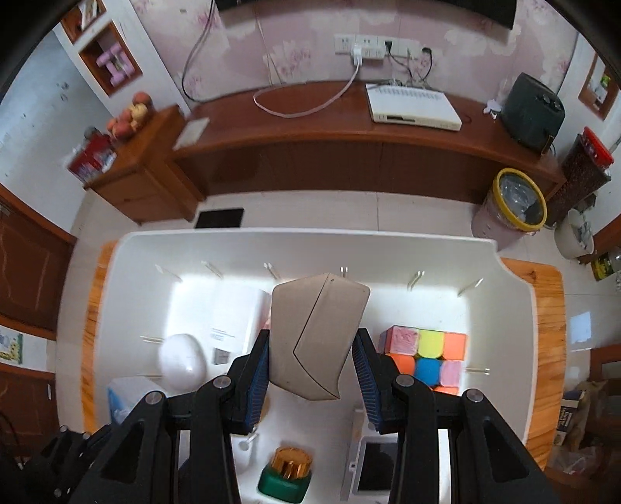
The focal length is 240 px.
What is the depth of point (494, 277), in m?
0.142
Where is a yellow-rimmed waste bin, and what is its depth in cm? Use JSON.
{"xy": [513, 204], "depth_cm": 62.1}
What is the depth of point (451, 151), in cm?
64.2
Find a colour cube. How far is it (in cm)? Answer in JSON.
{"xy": [427, 359], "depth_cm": 13.1}
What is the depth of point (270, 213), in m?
1.008
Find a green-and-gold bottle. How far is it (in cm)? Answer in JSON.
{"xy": [287, 473], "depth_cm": 13.2}
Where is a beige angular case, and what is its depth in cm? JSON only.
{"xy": [316, 334], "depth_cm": 10.7}
